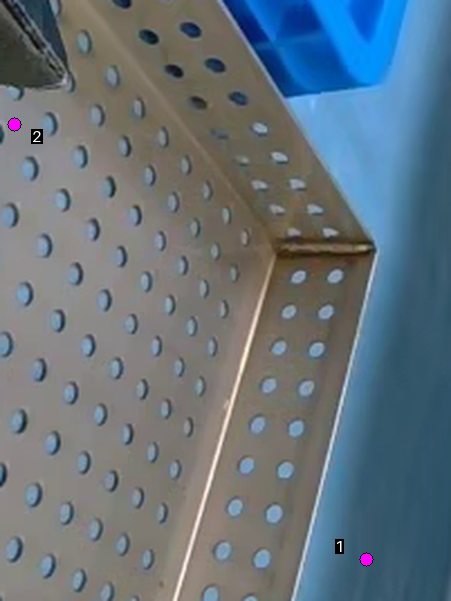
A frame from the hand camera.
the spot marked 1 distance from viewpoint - 40.2 cm
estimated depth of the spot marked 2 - 21.8 cm
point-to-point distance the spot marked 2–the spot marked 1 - 26.9 cm
